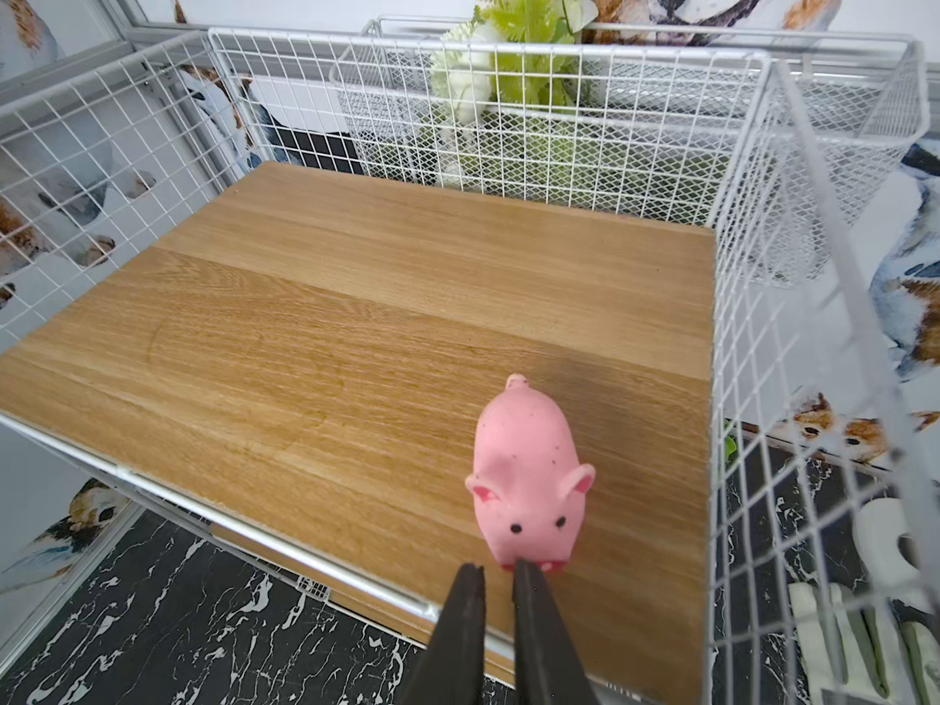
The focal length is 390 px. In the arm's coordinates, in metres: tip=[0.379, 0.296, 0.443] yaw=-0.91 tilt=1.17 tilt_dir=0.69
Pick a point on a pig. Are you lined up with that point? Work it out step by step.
Pig: pixel (527, 476)
Spot straight below the gripper: (503, 582)
Offset right in the image ≈ 0.007 m
Offset up in the image ≈ 0.017 m
Image right, in the arm's axes = (cos(yaw), sin(yaw)) = (cos(-0.91), sin(-0.91)) = (0.614, -0.790)
Image up, in the arm's axes = (-sin(yaw), cos(yaw)) = (0.790, 0.614)
Move = offset right × image right + offset up × image up = 0.007 × (0.614, -0.790) + 0.017 × (0.790, 0.614) = (0.018, 0.005) m
New position = tip + move = (0.379, 0.296) + (0.018, 0.005) = (0.397, 0.301) m
Length of the move = √(0.018² + 0.005²) = 0.019 m
Lined up (within 0.02 m)? 0.019 < 0.02, so yes
